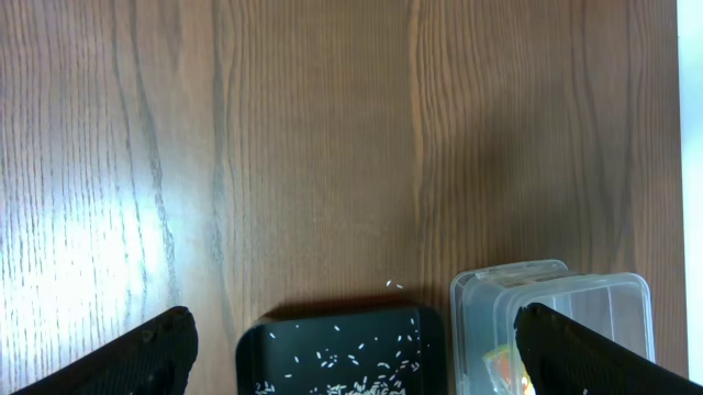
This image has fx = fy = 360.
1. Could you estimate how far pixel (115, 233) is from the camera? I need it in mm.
It's 314 mm away.
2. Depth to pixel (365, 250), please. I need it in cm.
36.1 cm.
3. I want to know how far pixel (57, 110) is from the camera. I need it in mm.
305 mm, roughly.
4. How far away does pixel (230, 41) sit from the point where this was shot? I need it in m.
About 0.333 m.
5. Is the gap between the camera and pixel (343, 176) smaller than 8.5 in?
nope
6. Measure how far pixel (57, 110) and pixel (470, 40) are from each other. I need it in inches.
They're about 15.8 in apart.
